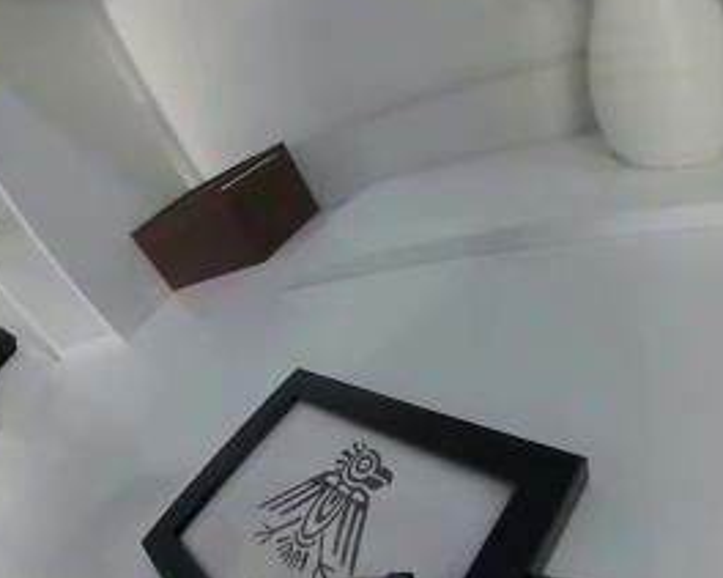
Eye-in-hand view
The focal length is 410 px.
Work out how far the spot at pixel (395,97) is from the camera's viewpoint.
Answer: About 44.6 centimeters.
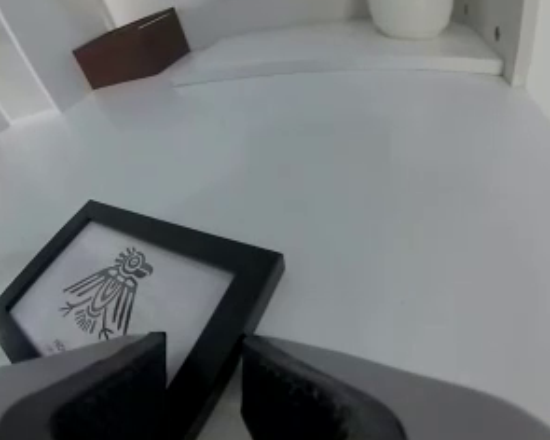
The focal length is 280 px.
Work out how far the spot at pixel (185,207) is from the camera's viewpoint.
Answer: About 18.7 centimeters.
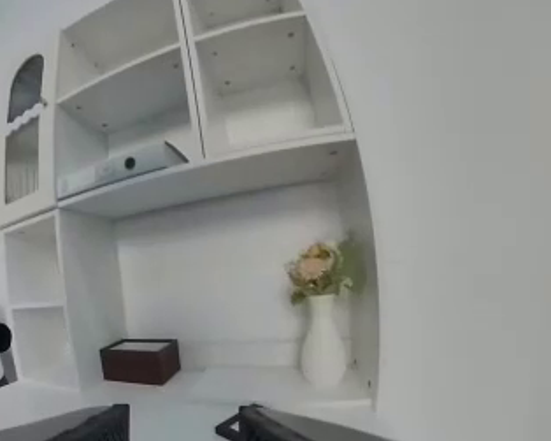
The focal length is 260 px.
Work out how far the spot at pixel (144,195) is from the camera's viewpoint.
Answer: About 63.1 centimeters.
